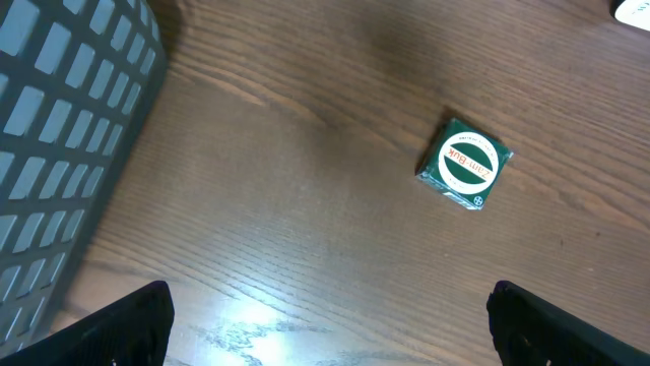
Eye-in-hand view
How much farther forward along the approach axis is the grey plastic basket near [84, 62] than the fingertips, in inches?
5.5in.
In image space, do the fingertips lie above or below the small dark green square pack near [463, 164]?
Below.
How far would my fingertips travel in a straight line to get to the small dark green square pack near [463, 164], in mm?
243mm.
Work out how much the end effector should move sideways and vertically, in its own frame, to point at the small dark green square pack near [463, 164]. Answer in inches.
4.9in right and 1.7in down.
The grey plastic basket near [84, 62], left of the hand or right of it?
Left.
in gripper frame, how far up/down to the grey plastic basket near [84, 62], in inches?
2.0in up.
